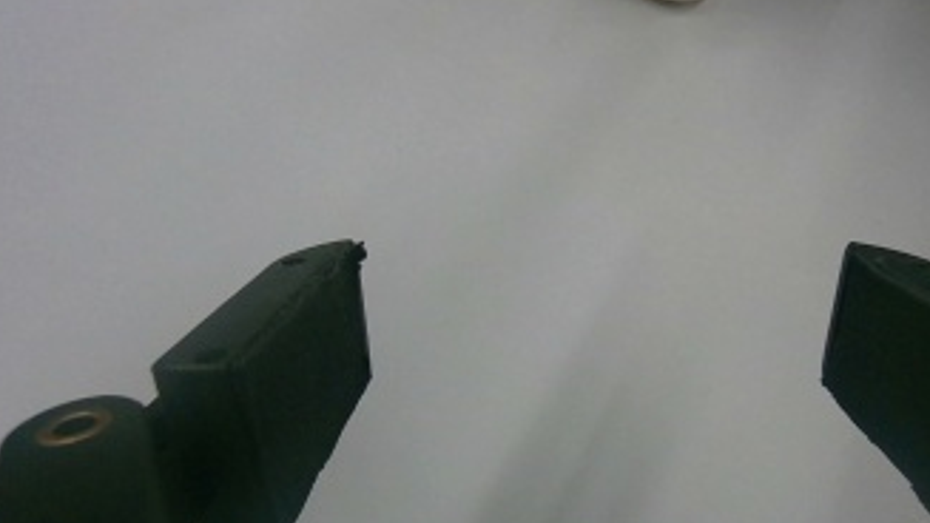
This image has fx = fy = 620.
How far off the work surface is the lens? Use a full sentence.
The lens's height over the work surface is 0.180 m.
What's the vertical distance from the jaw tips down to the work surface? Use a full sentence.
To bring its tips level with the work surface, the hand must descend 0.090 m.
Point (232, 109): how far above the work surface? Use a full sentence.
Point (232, 109) is 0.000 m above the work surface.
